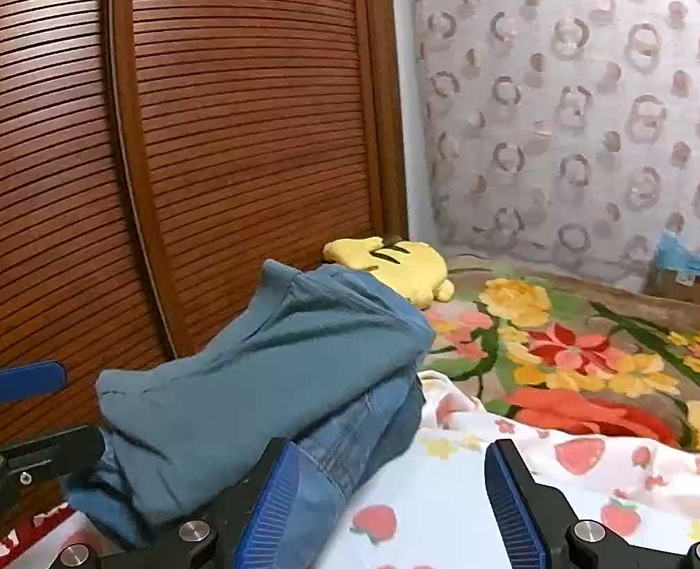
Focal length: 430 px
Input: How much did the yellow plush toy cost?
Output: Can't tell from the photo.
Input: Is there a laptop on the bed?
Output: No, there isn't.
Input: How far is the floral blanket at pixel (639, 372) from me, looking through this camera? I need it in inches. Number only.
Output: 30.0
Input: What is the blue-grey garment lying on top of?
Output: Blue denim clothing.
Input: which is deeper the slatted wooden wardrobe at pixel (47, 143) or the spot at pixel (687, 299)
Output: spot at pixel (687, 299)
